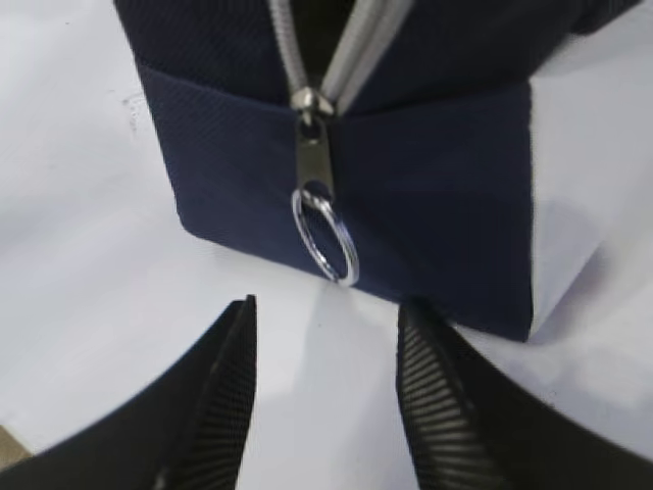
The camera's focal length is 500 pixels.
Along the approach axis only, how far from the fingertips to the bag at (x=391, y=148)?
1.7 cm
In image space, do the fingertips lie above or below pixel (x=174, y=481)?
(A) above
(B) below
A
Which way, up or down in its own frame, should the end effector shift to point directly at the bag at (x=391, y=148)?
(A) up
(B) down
A
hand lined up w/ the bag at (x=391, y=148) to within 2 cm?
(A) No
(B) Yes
A
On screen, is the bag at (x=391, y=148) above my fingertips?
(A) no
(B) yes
B
